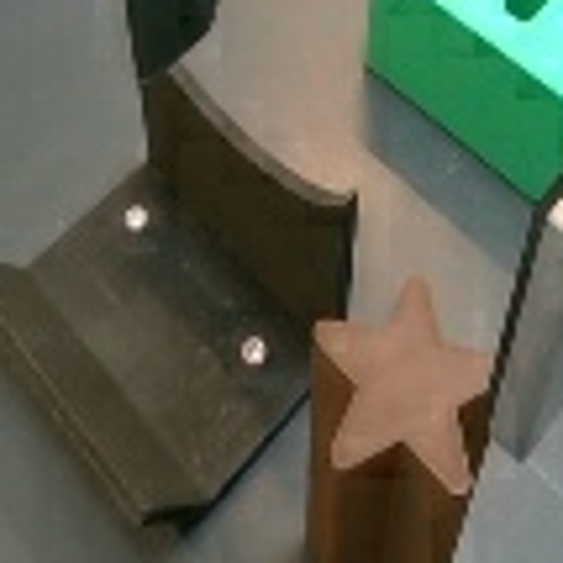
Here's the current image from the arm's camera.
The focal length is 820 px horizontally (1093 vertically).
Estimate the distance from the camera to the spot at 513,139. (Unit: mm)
375 mm
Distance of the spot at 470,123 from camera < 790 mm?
yes
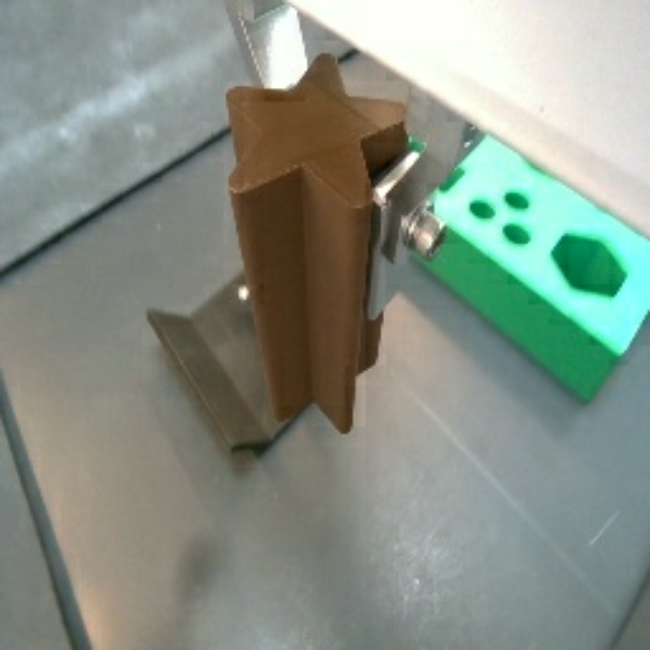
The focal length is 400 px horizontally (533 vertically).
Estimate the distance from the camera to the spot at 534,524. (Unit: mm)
257 mm
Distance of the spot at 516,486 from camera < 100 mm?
no
